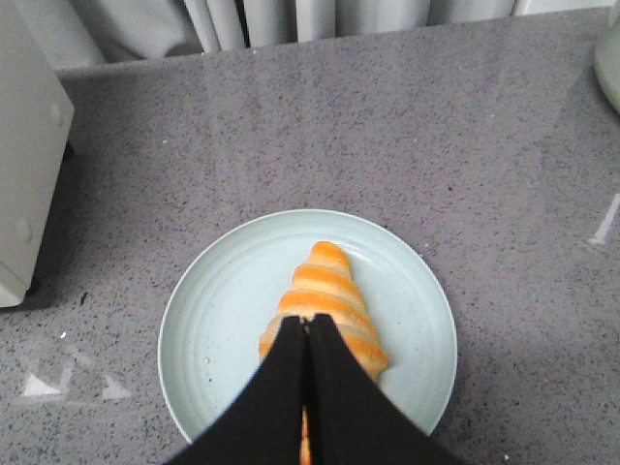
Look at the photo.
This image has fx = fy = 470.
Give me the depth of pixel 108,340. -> 13.9 inches
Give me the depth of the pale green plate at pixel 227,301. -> 14.2 inches
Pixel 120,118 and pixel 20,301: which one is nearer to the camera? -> Pixel 20,301
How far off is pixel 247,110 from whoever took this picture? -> 19.3 inches
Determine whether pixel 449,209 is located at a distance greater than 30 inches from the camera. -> No
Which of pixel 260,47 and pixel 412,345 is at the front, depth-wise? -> Pixel 412,345
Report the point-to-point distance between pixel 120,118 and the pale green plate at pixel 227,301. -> 9.8 inches
